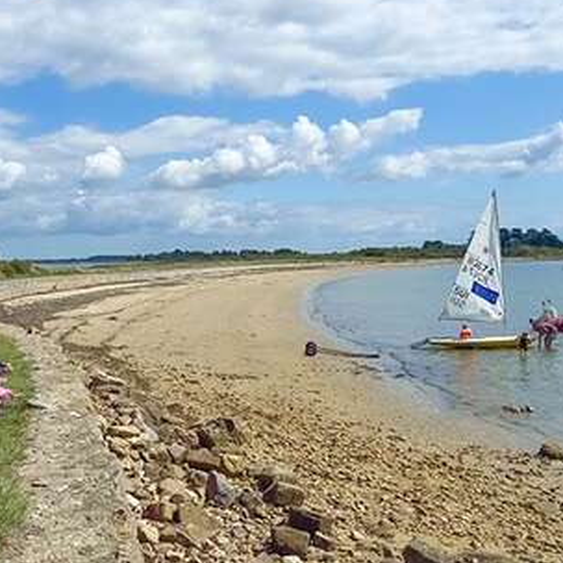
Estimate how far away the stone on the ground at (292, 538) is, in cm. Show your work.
Opposite edges: (270, 540), (310, 540)
Physical size ≈ 35.1 cm
Size in the image = 310 − 270 = 40 px
Focal length ≈ 1000 px
Depth = focal length × physical size / size in the image = 1000 × 35.1 / 40 = 877.5 cm
